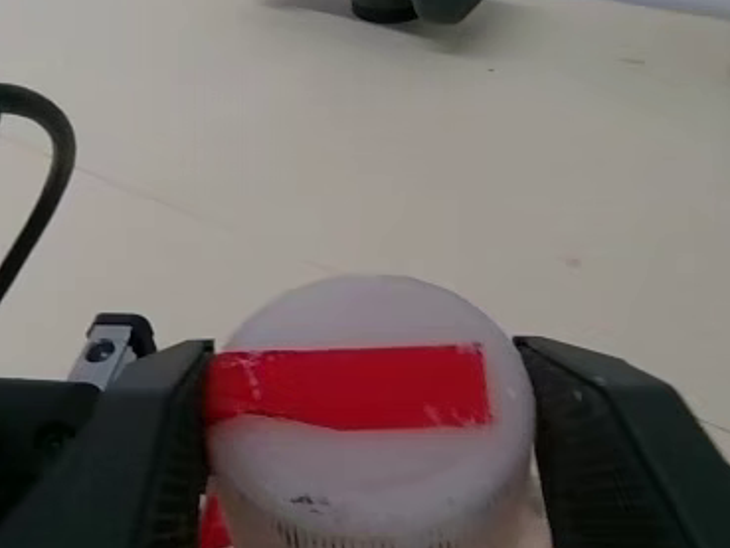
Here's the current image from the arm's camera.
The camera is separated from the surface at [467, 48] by 23.1 in.
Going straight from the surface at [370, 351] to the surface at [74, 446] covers 1.4 in.
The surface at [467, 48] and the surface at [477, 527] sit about 21.4 in from each other.
